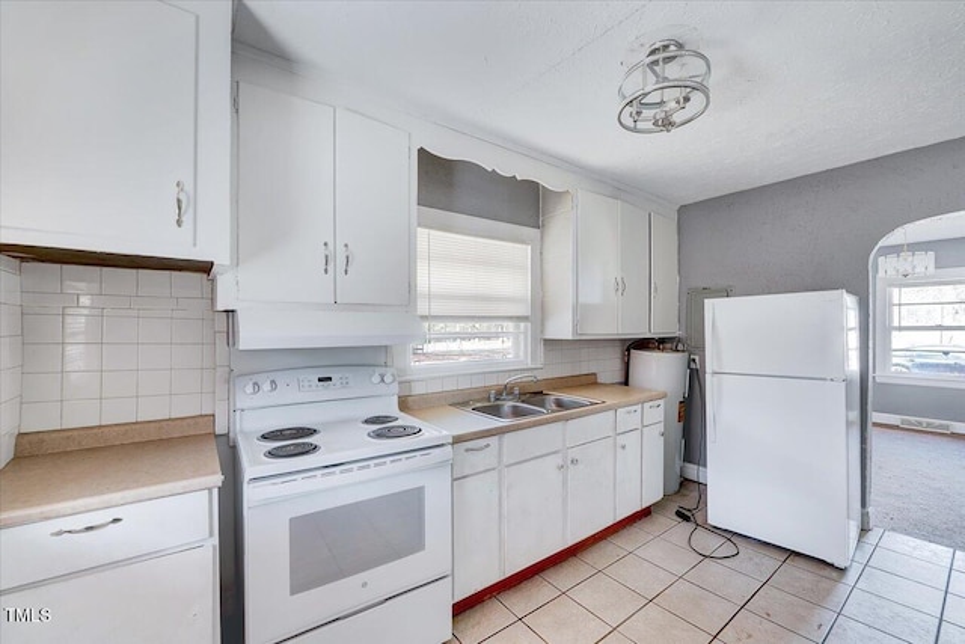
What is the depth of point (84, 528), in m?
1.15
